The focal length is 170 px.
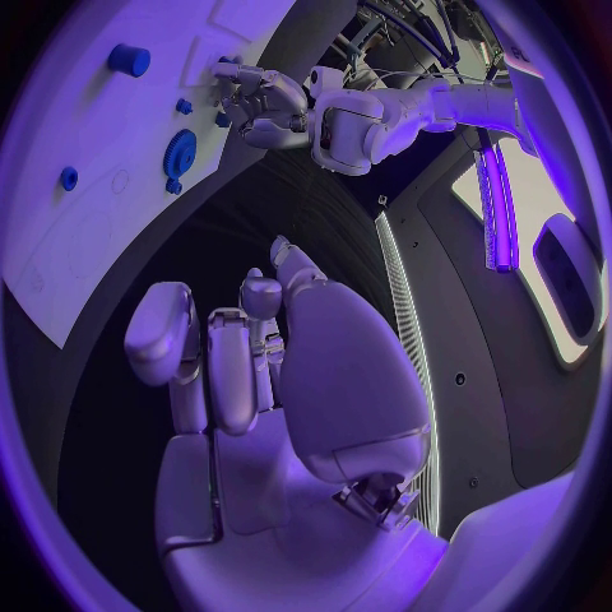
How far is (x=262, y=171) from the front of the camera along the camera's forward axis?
121.4 cm

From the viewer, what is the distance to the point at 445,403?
0.96 meters

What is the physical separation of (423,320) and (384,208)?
1930 mm

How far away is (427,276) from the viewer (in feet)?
4.97

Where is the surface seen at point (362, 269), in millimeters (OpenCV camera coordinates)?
(609, -284, 1624)

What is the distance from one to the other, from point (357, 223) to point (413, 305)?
108.8 centimetres

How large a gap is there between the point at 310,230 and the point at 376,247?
51.43 inches

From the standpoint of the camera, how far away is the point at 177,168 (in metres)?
0.17

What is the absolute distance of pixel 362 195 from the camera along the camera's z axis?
2595mm

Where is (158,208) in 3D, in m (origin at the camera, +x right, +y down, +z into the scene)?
(-0.222, -0.121, 0.196)

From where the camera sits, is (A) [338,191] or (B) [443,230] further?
(A) [338,191]

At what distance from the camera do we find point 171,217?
25.8cm

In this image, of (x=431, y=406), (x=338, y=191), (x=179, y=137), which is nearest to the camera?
(x=179, y=137)

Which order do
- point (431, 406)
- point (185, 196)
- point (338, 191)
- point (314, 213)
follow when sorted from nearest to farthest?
point (185, 196) → point (431, 406) → point (314, 213) → point (338, 191)

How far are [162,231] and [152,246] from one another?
0.03 metres

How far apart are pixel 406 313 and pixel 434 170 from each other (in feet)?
6.58

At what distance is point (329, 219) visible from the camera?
5.226 ft

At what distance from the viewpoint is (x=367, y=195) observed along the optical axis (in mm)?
2584

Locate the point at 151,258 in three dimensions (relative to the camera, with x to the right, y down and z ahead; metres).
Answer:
(-0.283, -0.071, 0.245)

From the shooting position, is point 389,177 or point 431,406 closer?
point 431,406

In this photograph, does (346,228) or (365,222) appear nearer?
(346,228)

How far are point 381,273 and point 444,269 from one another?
73.1 cm

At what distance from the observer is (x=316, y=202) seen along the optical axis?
5.188 feet
